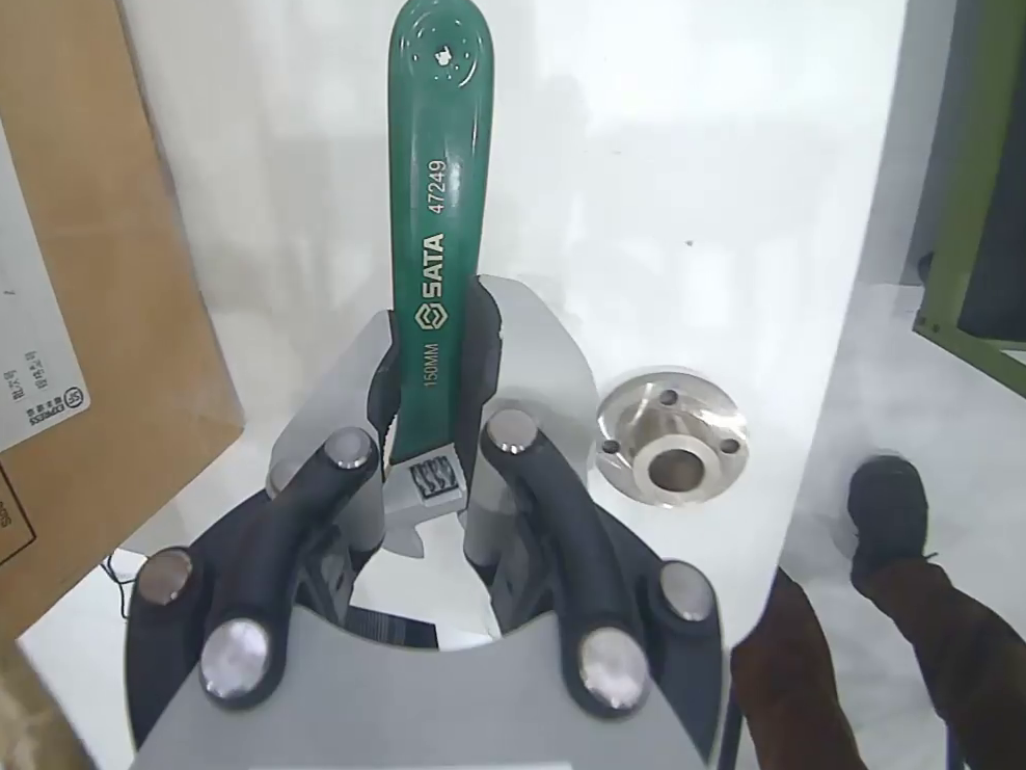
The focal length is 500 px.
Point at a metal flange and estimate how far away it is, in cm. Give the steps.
Position in the image: (674, 443)
Edges: (662, 506), (683, 372)
Apparent span = √((683 - 662)² + (506 - 372)²) = 136 px
Physical span ≈ 4.9 cm
Depth = focal length · physical span / apparent span = 500 · 4.9 / 136 = 18.0 cm
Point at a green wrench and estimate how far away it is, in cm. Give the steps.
Position in the image: (439, 135)
Edges: (391, 232), (480, 235)
Apparent span = √((480 - 391)² + (235 - 232)²) = 89 px
Physical span ≈ 2.0 cm
Depth = focal length · physical span / apparent span = 500 · 2.0 / 89 = 11.2 cm
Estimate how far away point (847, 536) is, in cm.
78.0
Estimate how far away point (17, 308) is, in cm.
15.0
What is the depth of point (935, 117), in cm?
58.9
